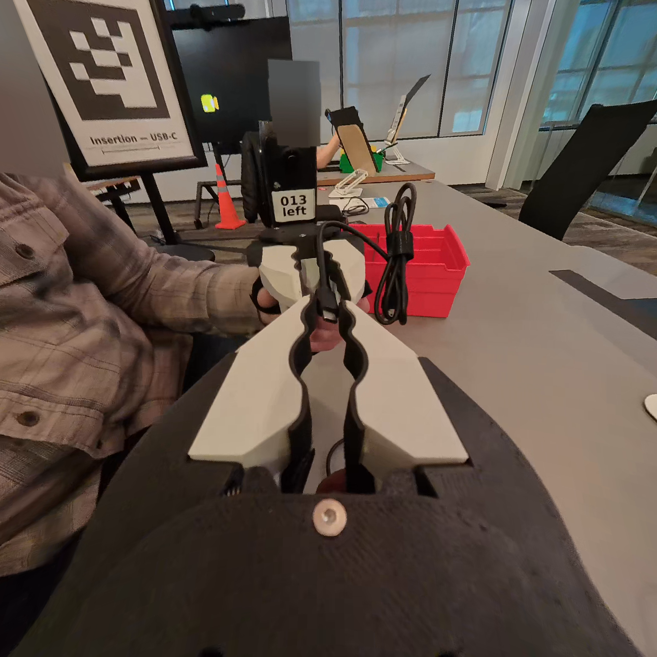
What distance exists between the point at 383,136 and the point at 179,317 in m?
5.057

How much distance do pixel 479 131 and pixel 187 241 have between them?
4.664 metres

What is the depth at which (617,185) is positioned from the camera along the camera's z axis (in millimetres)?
3888

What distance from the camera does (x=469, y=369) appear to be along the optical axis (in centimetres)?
37.3

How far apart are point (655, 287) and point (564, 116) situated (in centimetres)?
541.4

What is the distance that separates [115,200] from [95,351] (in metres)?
3.114

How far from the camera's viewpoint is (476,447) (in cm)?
6.6

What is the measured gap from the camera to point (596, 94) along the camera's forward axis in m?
3.866

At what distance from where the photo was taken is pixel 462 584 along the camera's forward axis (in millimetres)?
42

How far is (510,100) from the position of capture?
3.999 m

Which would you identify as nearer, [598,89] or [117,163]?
[117,163]

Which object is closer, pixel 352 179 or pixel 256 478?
pixel 256 478

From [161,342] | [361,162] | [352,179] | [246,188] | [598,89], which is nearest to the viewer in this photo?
[161,342]

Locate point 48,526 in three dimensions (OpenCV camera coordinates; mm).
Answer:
(-245, 173, 241)

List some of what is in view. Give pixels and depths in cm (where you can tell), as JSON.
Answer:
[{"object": "cable", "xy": [396, 256]}, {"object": "red plastic bin", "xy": [426, 270], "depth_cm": 42.0}]

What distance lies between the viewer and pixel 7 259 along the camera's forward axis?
0.721ft

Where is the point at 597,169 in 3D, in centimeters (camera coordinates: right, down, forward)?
(89.2, -52.7, 91.4)

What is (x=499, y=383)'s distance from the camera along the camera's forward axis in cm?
35.2
